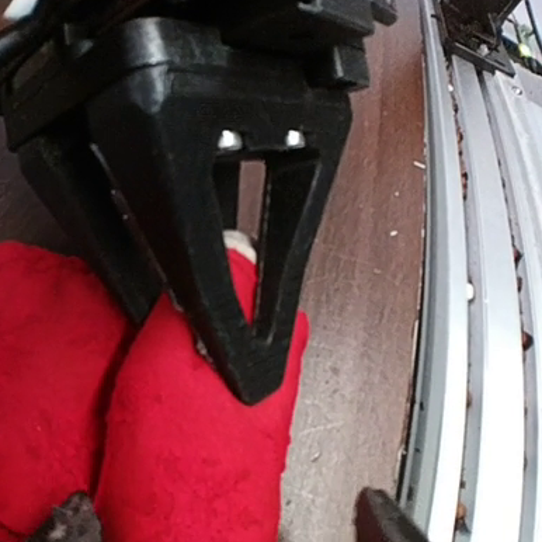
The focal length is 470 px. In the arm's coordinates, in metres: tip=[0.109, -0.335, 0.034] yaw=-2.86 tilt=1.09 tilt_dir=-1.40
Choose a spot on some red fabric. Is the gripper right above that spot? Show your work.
Red fabric: at (187, 499)
Going straight down, the gripper lands at: (228, 514)
Gap right in the image: about -0.010 m
Gap up in the image: about 0.002 m
Image right, in the arm's axes = (cos(yaw), sin(yaw)) = (cos(-2.86), sin(-2.86)) = (-0.961, -0.278)
Image up, in the arm's axes = (-sin(yaw), cos(yaw)) = (0.278, -0.961)
Move = gap right * image right + gap up * image up = -0.010 * (-0.961, -0.278) + 0.002 * (0.278, -0.961) = (0.010, 0.001) m
Target = tip + move = (0.109, -0.335) + (0.010, 0.001) = (0.119, -0.334) m
Length of the move = sqrt(0.010^2 + 0.001^2) = 0.010 m
Lined up (within 0.02 m)? 0.010 < 0.02, so yes
